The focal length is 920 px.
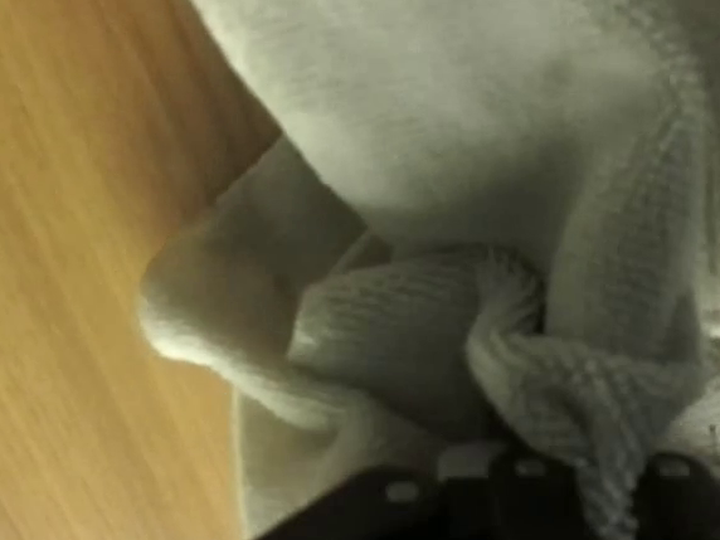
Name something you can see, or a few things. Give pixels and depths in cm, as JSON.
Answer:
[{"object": "pale cream cloth", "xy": [481, 92], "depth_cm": 15.1}]

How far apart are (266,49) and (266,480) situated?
76 mm

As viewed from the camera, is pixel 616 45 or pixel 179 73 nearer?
pixel 616 45

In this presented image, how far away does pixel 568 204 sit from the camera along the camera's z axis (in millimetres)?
147

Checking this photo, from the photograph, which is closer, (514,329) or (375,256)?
(514,329)

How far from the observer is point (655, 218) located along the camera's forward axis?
5.40 inches

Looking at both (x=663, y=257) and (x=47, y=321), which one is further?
(x=47, y=321)

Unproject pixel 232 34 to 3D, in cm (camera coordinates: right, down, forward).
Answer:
(-2.2, -4.0, 16.1)

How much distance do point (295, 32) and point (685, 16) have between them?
2.55 inches

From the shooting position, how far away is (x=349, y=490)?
4.70 inches

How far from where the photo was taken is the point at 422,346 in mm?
155

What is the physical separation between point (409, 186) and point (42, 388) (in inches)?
4.31

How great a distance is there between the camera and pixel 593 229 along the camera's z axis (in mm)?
139

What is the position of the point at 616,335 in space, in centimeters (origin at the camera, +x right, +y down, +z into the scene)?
(3.8, 1.0, 13.6)

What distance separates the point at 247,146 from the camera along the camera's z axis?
188 millimetres

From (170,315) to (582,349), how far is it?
0.075 meters

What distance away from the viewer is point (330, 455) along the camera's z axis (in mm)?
156

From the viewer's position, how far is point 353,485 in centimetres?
12.0
